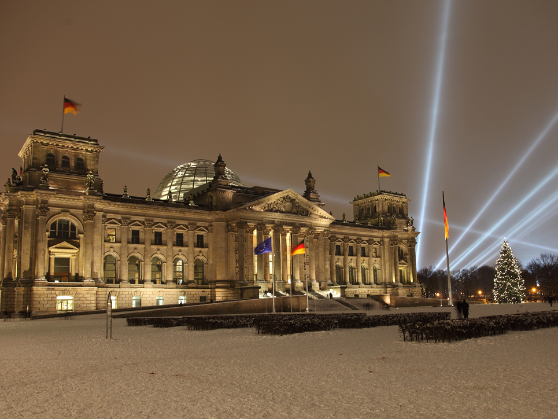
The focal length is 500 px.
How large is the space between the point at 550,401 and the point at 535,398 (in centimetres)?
33

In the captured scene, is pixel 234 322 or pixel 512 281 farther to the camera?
pixel 512 281

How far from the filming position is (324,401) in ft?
35.0

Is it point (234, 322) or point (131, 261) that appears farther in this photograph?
point (131, 261)

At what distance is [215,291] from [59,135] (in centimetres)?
2671

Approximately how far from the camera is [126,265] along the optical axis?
61.9m

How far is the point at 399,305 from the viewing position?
234 feet

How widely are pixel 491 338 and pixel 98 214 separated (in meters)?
48.4

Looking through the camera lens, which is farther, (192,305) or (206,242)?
(206,242)

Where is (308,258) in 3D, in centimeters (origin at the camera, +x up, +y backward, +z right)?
(-723, -7344, 432)

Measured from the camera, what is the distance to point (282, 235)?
71.1 metres

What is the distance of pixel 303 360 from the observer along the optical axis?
54.4 ft

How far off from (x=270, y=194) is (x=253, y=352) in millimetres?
51397

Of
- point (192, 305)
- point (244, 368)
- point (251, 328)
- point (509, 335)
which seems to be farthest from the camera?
point (192, 305)

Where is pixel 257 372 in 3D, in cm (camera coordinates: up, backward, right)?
(-465, -1439, -62)

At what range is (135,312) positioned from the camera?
46085mm

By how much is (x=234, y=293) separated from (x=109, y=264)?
52.1ft

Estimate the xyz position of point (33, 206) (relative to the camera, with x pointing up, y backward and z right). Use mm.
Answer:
(334, -55923, -26616)

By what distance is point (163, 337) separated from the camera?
26.1 meters

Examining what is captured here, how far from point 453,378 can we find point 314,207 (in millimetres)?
61803

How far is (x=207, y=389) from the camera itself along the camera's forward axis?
1220 centimetres

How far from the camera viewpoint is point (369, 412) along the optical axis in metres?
9.74

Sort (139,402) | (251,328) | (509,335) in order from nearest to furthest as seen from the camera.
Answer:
1. (139,402)
2. (509,335)
3. (251,328)
